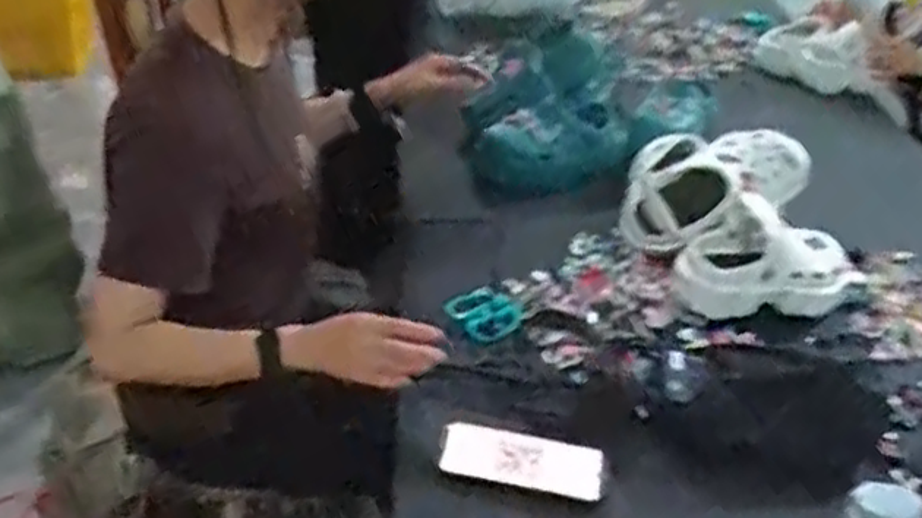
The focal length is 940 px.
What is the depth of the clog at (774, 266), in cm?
119.6
